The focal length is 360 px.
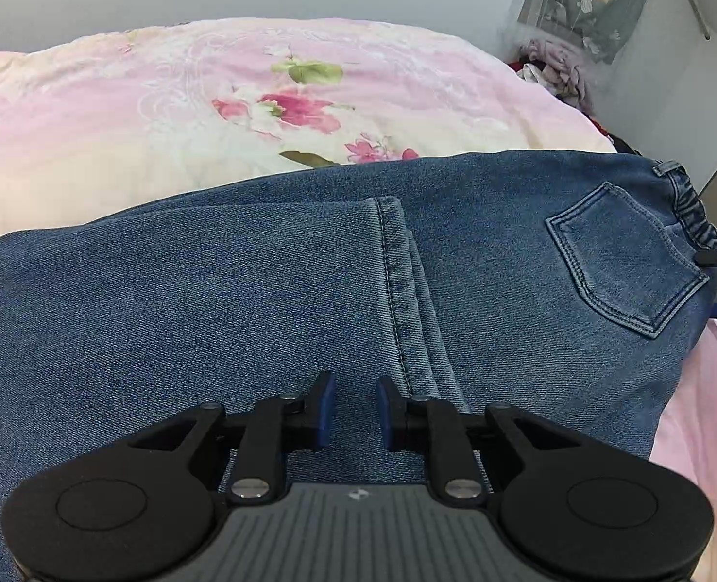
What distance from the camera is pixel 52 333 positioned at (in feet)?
0.413

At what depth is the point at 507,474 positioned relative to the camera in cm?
7.1

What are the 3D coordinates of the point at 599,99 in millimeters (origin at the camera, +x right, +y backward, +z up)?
(1587, -1731, 1275)

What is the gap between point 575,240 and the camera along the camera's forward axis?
24.2 centimetres

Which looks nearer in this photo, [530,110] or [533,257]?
[533,257]

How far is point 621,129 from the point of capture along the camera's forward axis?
1905mm

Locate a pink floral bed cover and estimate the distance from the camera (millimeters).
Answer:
(162,108), 268 millimeters

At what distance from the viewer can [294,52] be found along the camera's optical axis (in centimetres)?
36.3

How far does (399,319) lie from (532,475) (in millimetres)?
118

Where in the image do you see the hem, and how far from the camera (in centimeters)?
[395, 264], 18.8 centimeters

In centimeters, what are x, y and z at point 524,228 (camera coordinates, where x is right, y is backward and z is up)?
(12.0, -23.8, 4.5)

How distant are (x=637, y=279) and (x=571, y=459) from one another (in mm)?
248

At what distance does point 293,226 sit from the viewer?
0.178 metres

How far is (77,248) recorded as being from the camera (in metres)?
0.139

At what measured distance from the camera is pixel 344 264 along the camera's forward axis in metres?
0.179

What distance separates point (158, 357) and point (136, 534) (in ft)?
0.359

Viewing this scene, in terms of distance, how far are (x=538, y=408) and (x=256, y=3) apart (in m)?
1.591

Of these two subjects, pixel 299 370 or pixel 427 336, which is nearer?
pixel 299 370

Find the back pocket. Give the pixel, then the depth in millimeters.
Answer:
[623,258], 238 millimeters

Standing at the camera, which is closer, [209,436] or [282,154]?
[209,436]
